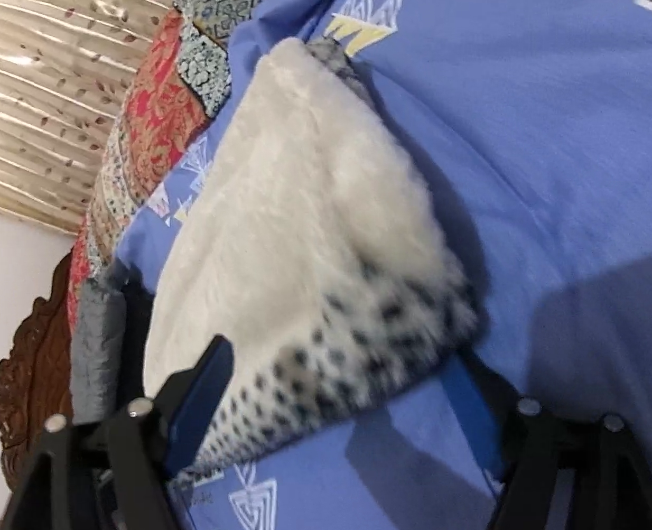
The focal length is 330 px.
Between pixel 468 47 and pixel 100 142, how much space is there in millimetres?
1537

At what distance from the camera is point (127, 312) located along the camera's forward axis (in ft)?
1.814

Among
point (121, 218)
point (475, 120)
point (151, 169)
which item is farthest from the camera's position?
point (121, 218)

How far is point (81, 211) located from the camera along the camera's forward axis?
1333 millimetres

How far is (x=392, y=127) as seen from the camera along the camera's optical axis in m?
0.162

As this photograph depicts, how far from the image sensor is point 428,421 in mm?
110

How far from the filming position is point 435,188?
0.130m

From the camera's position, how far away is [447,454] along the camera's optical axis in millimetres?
99

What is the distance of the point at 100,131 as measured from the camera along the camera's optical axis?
1086 mm

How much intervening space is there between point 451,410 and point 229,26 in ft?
1.737

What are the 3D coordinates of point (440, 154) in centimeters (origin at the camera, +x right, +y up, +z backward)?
(5.0, 4.9, -13.1)

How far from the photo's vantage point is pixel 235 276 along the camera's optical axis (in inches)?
6.32

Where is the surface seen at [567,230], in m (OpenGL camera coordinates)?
(0.076, 0.011, -0.081)

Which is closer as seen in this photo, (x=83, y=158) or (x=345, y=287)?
(x=345, y=287)

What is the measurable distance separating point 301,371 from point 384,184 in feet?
0.269

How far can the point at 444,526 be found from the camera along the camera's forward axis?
0.088 m

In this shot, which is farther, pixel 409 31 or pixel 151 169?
pixel 151 169

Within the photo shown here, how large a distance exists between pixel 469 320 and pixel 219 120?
47.5cm

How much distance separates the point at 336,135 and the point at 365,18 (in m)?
0.198

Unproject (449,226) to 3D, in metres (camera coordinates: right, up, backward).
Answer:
(0.048, 0.015, -0.121)

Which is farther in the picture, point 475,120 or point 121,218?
point 121,218

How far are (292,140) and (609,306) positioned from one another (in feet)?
0.423

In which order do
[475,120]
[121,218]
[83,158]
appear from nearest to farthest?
[475,120]
[121,218]
[83,158]
